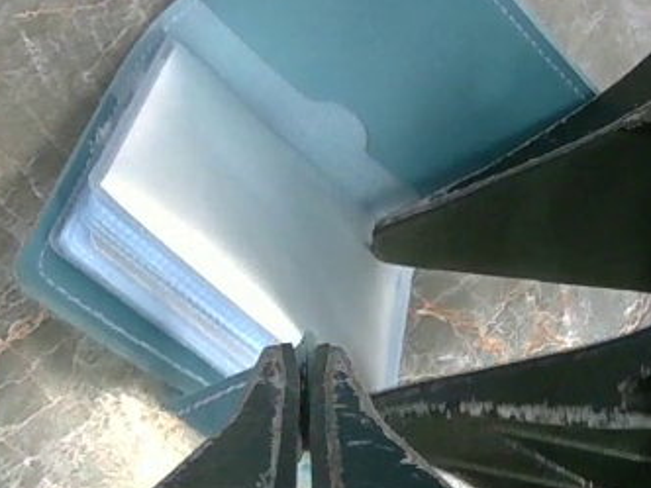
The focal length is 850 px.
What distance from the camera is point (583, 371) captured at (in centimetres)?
15.8

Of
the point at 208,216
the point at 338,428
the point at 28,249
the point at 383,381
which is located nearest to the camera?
the point at 338,428

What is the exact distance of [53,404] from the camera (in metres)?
0.20

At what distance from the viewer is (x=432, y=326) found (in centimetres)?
26.5

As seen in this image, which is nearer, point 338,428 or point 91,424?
point 338,428

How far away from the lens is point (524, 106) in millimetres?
211

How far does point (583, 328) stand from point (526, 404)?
5.83 inches

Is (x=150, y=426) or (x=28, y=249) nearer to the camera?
(x=28, y=249)

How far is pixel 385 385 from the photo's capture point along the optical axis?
215 mm

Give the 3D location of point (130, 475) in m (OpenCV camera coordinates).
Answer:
(-0.049, 0.058, 0.212)

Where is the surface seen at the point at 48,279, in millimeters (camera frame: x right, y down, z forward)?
(-54, 7, 166)

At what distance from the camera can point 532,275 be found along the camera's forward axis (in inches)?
9.10

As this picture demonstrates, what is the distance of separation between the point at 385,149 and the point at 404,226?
21mm

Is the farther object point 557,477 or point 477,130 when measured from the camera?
point 477,130

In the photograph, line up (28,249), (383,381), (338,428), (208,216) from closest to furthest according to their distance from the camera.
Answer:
(338,428) < (28,249) < (208,216) < (383,381)

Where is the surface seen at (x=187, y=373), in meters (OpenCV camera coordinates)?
(-0.030, 0.028, 0.182)

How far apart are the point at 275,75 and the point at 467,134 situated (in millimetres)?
51

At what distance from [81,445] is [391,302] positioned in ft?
0.29

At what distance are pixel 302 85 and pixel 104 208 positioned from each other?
0.219 ft

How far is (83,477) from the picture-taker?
0.674ft

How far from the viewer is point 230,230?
0.19 metres

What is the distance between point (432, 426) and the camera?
0.606 ft

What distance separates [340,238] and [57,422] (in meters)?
0.08
